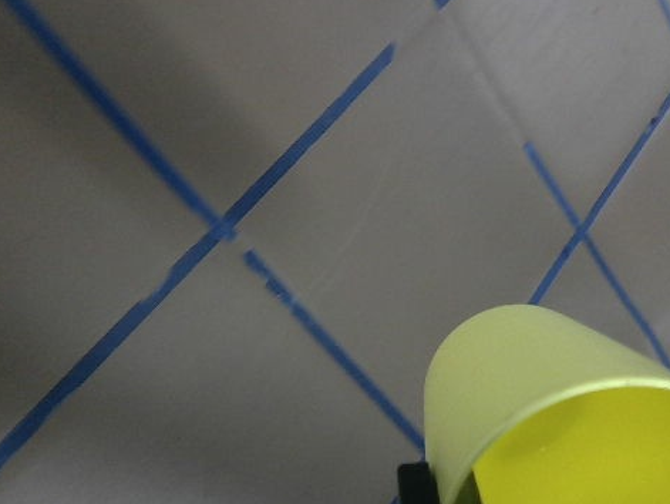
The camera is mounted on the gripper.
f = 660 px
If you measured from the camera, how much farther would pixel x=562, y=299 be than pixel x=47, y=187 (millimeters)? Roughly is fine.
Around 202 mm, I think.
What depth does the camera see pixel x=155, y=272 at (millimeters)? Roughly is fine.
It's about 404 mm away.
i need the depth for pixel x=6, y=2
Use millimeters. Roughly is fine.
Its depth is about 368 mm.
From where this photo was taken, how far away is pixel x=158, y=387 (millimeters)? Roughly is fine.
Depth: 403 mm.
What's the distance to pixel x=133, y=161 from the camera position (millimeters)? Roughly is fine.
I'd say 399 mm.
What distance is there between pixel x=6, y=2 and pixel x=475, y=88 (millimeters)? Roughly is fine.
Roughly 331 mm in a straight line.
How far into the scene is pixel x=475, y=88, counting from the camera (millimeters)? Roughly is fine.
About 530 mm.
